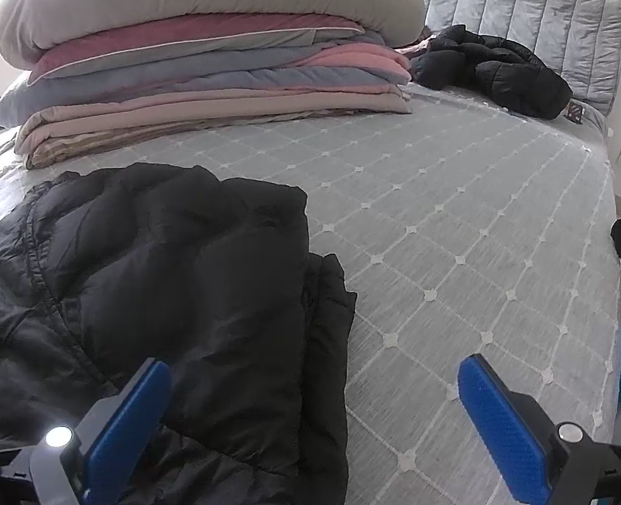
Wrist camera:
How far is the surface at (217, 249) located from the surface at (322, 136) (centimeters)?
approx. 46.4 centimeters
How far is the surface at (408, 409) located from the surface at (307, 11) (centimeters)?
approx. 70.0 centimeters
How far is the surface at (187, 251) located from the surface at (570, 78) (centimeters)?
approx. 169.2 centimeters
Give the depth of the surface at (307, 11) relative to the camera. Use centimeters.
approx. 59.5 centimeters
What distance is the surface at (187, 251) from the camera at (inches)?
approx. 8.2 inches
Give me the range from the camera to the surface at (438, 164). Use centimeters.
approx. 55.9 centimeters
